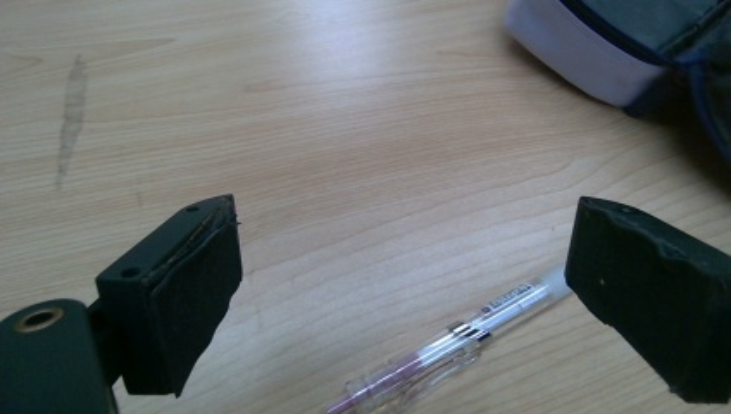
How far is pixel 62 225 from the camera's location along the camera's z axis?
0.530ft

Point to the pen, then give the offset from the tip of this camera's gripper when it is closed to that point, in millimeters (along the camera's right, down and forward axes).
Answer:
[449, 344], offset (21, 42, 22)

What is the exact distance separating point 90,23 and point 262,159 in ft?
0.508

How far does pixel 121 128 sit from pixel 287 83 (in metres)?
0.088

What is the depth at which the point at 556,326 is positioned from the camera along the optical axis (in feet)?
0.490

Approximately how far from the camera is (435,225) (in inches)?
6.66

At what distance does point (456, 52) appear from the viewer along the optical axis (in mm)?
229

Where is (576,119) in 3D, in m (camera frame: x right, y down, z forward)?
(0.116, -0.048, 0.205)

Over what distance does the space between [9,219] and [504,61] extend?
0.869 feet

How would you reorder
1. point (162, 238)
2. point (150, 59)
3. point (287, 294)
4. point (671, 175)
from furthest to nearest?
1. point (150, 59)
2. point (671, 175)
3. point (287, 294)
4. point (162, 238)

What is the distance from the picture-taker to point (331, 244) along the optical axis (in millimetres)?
163

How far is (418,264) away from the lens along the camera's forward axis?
0.524ft

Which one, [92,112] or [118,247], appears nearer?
[118,247]

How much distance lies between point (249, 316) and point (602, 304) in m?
0.119

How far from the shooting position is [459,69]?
0.221 m

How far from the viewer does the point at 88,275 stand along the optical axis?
5.94 inches

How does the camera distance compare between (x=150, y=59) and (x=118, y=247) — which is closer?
(x=118, y=247)

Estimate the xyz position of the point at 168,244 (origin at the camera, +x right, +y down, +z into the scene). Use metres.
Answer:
(-0.038, 0.007, 0.072)
